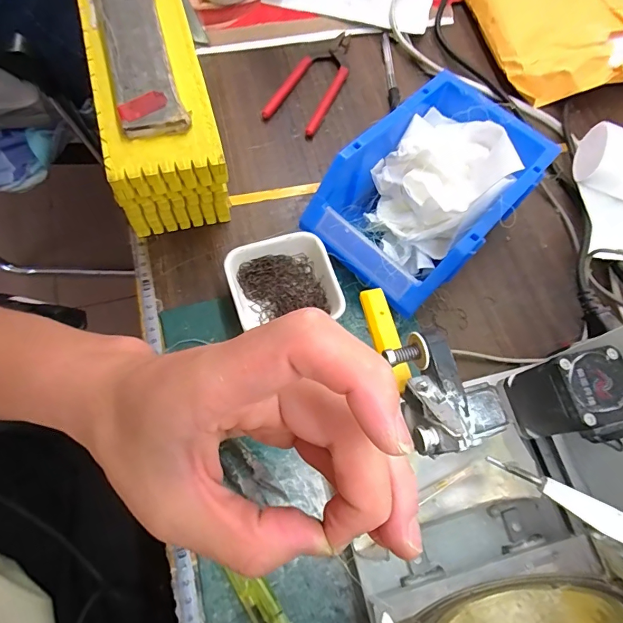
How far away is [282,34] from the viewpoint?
1.557 ft

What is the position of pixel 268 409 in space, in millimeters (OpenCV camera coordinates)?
(-15, 34, 146)

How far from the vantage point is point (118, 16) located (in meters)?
0.325

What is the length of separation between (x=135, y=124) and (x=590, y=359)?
0.327m

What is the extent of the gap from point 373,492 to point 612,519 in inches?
3.49

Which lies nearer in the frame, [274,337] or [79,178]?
[274,337]

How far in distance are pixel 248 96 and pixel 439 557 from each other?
442 mm

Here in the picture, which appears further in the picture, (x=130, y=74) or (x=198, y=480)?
(x=130, y=74)

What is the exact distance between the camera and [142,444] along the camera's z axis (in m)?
0.148

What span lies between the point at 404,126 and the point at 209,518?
324 millimetres

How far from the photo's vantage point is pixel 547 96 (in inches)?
18.21

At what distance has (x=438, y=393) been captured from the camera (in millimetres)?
204

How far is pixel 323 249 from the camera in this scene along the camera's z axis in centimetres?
33.9

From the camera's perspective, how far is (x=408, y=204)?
35.2 cm

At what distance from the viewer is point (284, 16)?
0.481 meters

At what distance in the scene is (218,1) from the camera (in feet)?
1.549

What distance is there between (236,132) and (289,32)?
0.510 feet

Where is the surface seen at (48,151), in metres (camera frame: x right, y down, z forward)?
(-0.406, -0.248, 0.651)

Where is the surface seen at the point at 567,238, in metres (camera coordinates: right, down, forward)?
(0.246, -0.070, 0.405)

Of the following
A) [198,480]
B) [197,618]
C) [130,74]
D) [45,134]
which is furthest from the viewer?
[45,134]

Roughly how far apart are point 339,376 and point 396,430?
0.022 metres

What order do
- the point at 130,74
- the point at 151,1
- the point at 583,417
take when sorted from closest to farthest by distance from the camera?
the point at 583,417, the point at 130,74, the point at 151,1

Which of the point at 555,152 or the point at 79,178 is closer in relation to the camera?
the point at 555,152
